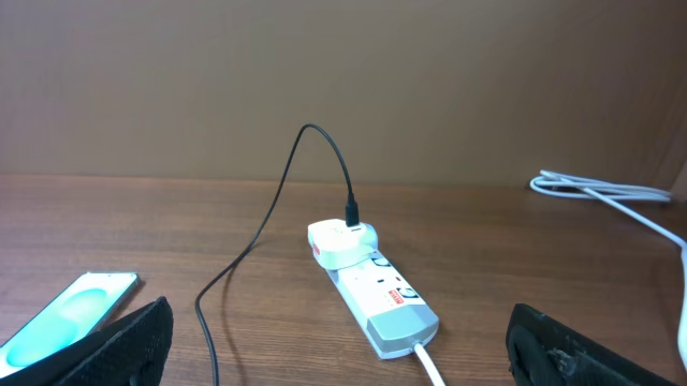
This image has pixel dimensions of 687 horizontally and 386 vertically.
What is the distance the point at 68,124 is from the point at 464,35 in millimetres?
704

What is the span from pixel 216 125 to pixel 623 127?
692 millimetres

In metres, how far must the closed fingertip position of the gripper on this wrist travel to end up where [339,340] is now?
0.246

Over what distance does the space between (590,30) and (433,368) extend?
21.34 inches

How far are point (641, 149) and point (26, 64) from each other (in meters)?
1.057

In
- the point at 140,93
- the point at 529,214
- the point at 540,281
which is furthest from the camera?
the point at 140,93

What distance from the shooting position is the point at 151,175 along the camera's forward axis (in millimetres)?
665

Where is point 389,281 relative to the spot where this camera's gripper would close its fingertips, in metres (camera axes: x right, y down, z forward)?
(0.051, 0.057, 0.263)

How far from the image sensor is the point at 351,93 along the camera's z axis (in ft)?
1.895

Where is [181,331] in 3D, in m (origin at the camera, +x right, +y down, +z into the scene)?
(-0.149, 0.132, 0.327)

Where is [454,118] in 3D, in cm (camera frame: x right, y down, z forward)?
(19.3, -12.4, 58.6)

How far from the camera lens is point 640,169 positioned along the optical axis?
604 millimetres

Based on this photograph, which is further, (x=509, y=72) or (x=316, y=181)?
(x=316, y=181)

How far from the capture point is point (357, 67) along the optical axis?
1.834 feet

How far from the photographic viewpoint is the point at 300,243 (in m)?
0.463

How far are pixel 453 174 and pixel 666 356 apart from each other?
0.379 metres

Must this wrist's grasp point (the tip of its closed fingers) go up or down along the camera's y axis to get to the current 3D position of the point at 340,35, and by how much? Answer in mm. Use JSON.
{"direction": "up", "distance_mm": 278}

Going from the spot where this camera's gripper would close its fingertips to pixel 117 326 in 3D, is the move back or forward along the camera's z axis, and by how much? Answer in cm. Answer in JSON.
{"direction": "back", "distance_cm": 2.0}

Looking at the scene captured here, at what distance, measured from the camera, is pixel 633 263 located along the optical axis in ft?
1.409

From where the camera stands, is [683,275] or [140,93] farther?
[140,93]

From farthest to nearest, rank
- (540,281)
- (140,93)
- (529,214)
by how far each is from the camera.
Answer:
(140,93)
(529,214)
(540,281)

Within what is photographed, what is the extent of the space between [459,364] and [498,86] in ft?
1.444

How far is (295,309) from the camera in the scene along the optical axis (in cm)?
35.4

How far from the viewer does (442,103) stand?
0.576 m

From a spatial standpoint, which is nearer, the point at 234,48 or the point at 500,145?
the point at 234,48

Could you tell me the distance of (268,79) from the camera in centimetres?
57.6

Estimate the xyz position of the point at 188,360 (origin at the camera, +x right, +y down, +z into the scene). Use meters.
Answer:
(-0.130, 0.145, 0.298)
